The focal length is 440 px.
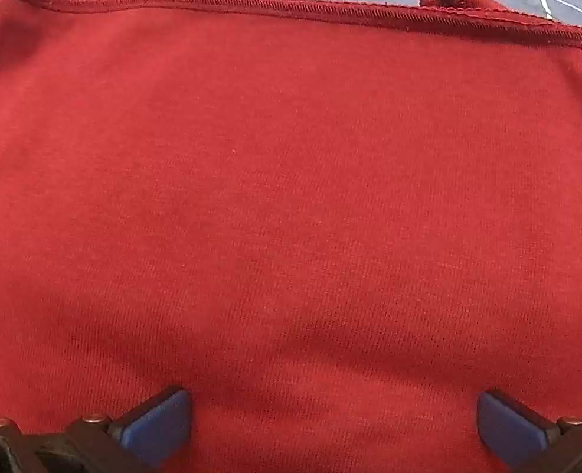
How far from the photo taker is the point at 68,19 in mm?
207

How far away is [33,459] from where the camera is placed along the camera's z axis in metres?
0.07

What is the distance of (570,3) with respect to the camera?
22.9 cm

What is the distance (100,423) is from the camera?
0.09 metres

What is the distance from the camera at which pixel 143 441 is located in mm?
94

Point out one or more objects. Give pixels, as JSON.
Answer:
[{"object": "red garment", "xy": [306, 189]}]

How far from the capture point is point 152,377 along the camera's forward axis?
0.14m
